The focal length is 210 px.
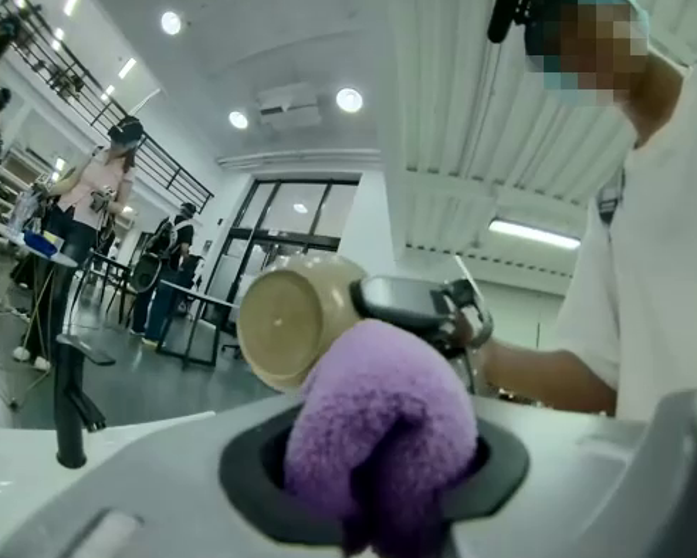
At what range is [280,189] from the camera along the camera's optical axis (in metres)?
5.947

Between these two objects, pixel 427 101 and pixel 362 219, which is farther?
pixel 362 219

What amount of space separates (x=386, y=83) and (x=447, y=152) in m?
0.994

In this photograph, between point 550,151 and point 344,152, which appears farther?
point 344,152

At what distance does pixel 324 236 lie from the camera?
499.4 cm

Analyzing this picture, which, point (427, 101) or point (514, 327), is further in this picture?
point (514, 327)

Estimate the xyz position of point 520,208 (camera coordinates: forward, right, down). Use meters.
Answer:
(2.068, 2.075, -0.875)

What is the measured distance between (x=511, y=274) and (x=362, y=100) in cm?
481.0

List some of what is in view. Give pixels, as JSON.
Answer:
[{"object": "cloth", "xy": [382, 433]}]

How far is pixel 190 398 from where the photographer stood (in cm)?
133.9

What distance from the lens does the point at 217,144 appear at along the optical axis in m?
5.746

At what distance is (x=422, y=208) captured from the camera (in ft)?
9.266

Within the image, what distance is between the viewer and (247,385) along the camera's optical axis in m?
2.082

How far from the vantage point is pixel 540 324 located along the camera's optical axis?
3216mm

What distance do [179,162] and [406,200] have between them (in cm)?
626.1

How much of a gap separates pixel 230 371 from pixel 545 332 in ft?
17.539

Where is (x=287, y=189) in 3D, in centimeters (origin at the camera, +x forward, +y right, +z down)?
(587.9, -179.8, -259.6)

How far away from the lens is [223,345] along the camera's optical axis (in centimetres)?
333.1
